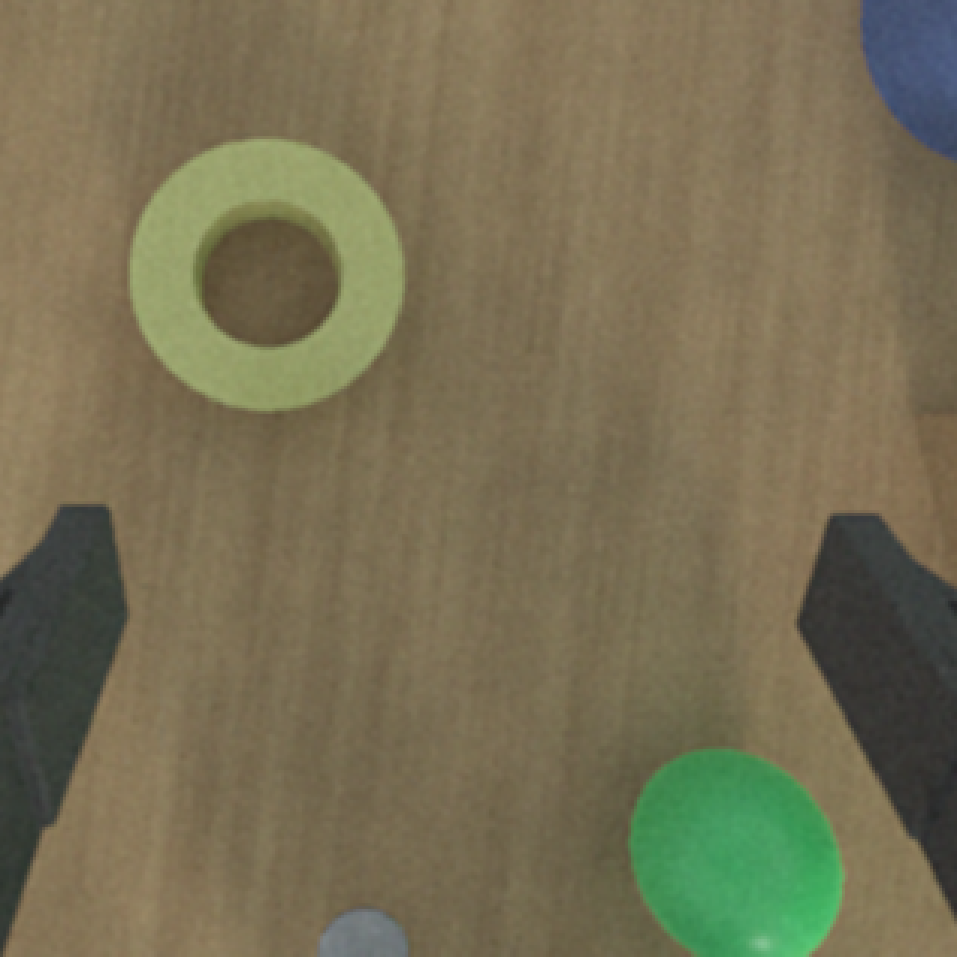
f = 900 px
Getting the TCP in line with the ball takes 6.0 cm right and 9.4 cm down.
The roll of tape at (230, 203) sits 11.0 cm from the gripper's fingertips.
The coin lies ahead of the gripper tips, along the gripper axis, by 3.1 cm.
